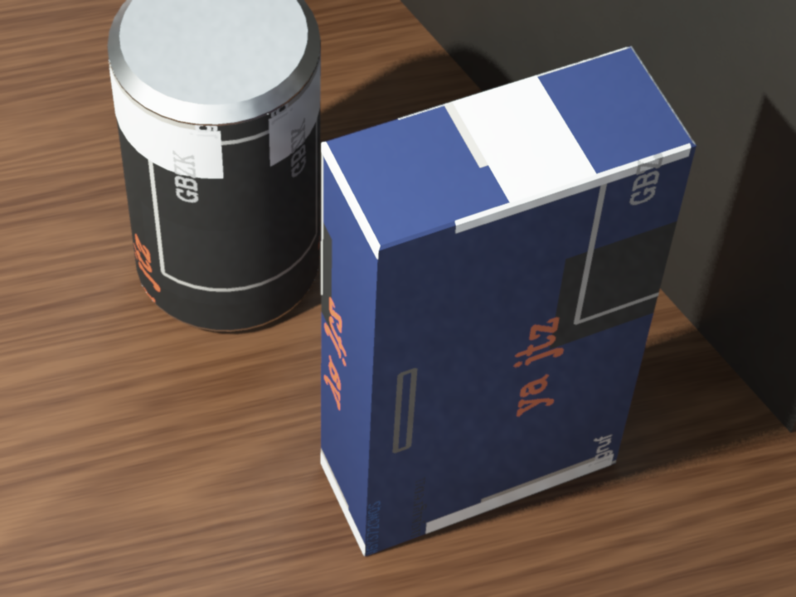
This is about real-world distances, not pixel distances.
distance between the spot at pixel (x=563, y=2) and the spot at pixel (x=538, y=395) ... 6 inches.
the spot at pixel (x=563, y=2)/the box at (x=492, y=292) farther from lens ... The spot at pixel (x=563, y=2).
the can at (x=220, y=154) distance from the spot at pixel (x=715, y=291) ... 7 inches.
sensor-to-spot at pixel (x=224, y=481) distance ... 26 inches.
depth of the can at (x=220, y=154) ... 24 inches.
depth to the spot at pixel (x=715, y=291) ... 26 inches.
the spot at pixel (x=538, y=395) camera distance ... 24 inches.
